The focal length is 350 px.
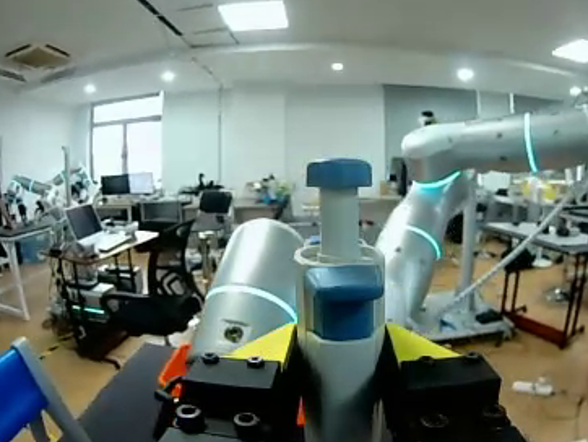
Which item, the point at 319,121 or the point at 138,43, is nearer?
the point at 138,43

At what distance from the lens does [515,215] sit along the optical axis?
14.495 feet

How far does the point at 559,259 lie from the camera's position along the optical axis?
3.50 m

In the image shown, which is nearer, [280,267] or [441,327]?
[280,267]

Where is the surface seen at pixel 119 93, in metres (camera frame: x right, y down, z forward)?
(-2.945, -2.013, 4.896)

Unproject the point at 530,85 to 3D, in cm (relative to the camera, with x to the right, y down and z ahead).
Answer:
(376.1, -216.4, 428.1)

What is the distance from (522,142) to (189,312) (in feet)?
5.47

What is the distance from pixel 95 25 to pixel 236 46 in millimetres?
1650

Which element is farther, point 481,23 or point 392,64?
point 392,64

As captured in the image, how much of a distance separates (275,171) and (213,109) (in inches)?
54.89

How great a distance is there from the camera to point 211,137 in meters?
5.17

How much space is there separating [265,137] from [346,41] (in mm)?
2073

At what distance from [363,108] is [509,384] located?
4582 millimetres

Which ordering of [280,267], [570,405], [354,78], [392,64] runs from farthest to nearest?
[354,78]
[392,64]
[570,405]
[280,267]

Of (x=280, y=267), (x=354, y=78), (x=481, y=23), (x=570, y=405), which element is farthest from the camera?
(x=354, y=78)

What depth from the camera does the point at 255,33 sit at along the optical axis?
3.32 m

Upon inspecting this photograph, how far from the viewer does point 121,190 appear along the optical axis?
213.77 inches

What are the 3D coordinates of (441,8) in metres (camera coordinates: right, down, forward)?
(1.293, -1.933, 2.498)

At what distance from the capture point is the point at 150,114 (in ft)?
17.27

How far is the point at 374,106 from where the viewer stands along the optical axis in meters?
5.18

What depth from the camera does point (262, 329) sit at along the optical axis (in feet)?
0.97

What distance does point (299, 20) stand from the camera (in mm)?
2978

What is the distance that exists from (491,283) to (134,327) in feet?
10.60
